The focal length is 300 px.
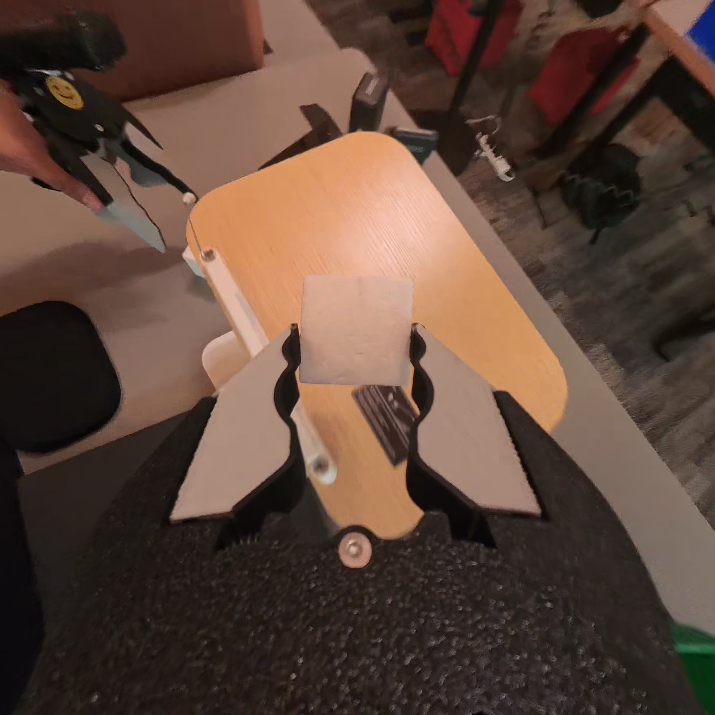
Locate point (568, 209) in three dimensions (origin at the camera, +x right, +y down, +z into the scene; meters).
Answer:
(1.149, -0.804, 1.630)

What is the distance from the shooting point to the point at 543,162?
169.7cm

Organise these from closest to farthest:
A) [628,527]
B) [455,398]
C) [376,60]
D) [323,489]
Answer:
[455,398], [323,489], [628,527], [376,60]

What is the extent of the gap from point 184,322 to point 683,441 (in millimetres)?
2004

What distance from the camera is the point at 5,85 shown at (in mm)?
263

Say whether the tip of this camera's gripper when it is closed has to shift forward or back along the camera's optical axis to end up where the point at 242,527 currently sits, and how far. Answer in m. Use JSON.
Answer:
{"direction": "back", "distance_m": 0.090}

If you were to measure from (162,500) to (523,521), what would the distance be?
74mm

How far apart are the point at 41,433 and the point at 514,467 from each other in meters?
0.498

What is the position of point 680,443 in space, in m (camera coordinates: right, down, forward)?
(1.456, 0.389, 1.353)

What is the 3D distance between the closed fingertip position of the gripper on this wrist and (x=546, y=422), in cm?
20.4

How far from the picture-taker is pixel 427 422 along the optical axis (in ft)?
0.271

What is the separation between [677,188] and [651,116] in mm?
469

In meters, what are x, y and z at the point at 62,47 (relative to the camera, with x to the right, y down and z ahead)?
(-0.227, -0.239, 0.231)

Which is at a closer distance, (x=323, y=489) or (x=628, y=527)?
(x=323, y=489)

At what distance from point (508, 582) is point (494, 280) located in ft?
0.918

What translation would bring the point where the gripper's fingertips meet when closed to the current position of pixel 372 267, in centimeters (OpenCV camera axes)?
(1.4, -7.0, 12.5)

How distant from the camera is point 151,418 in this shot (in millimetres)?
388

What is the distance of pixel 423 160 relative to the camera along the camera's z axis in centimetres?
50.5

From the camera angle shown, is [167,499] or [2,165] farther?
[2,165]

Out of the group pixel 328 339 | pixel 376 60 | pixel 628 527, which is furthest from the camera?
pixel 376 60

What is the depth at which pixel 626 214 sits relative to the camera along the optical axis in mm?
1554

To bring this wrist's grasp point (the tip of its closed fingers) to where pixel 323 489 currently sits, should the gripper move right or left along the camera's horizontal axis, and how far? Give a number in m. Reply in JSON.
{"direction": "left", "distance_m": 0.026}

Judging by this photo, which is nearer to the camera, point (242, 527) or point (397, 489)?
point (242, 527)

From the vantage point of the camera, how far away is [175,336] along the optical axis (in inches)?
16.45

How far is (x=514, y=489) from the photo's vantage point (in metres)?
0.066

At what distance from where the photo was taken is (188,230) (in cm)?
27.3

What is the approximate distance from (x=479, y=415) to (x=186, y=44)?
742mm
